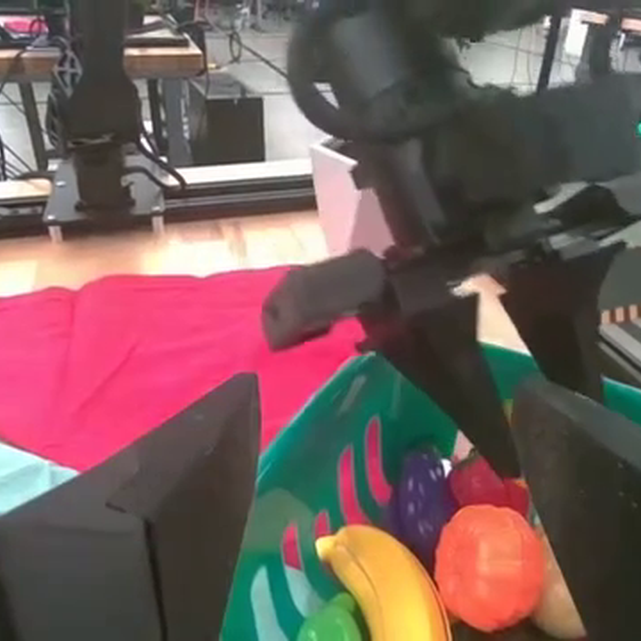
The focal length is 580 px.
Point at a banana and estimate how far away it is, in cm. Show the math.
Pixel: (376, 579)
Edge pixels: (358, 606), (421, 567)
Span in pixels = √((421 - 358)² + (606 - 567)²) = 74 px
Real span ≈ 3.3 cm
Distance = focal length × real span / span in pixels = 580 × 3.3 / 74 = 25.9 cm
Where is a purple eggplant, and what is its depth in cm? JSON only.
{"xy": [422, 492], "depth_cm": 30.0}
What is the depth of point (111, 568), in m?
0.052
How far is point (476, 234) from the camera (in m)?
0.236
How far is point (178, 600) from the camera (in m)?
0.069
